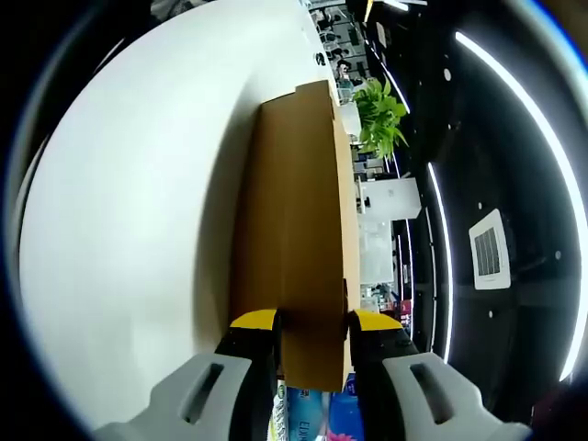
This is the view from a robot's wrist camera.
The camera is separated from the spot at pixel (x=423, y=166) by 4.29 m.
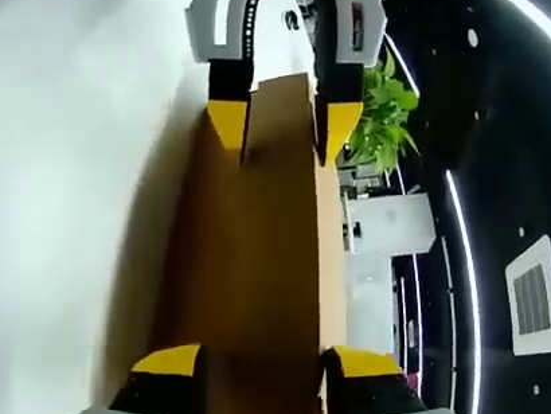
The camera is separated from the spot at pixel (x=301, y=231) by 0.14 m.
